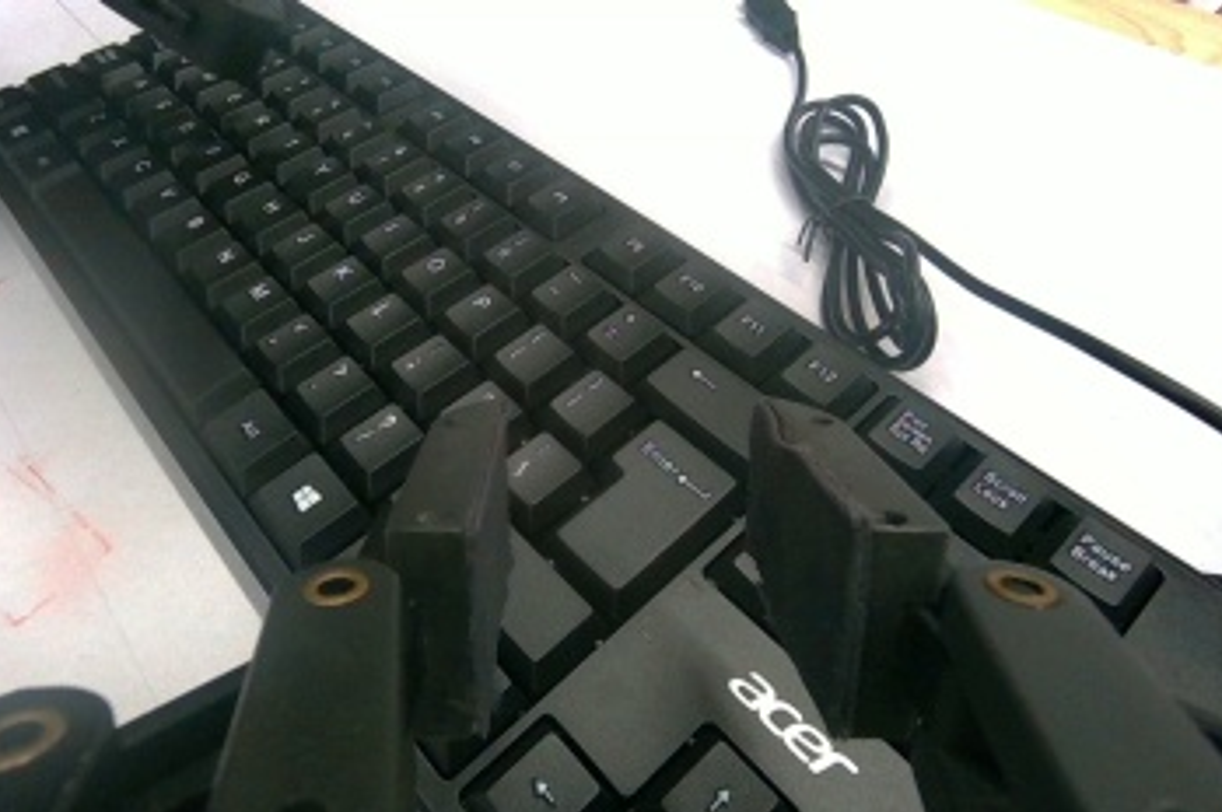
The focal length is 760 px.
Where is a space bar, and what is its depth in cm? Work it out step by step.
Position in the image: (204, 376)
Edge pixels: (112, 316), (167, 273)
Size in the image = √((167 - 112)² + (316 - 273)²) = 70 px
True size ≈ 1.7 cm
Distance from the camera = focal length · true size / size in the image = 760 · 1.7 / 70 = 18.5 cm
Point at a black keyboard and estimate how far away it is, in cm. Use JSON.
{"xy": [337, 267], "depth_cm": 19.1}
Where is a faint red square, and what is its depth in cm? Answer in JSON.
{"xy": [5, 533], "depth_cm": 17.1}
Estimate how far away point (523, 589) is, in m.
0.137
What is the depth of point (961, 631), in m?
0.066
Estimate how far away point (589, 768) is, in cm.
12.2
